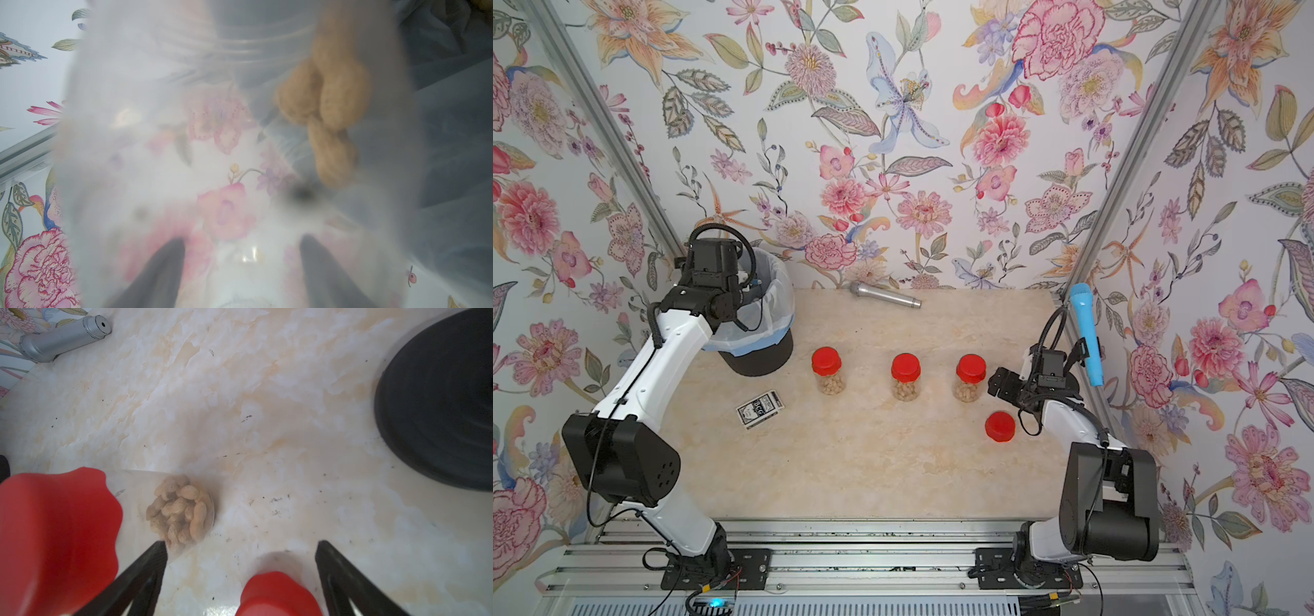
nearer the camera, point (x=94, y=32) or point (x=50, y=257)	point (x=94, y=32)
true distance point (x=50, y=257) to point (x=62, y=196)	9.8 centimetres
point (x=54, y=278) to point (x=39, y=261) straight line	4.1 centimetres
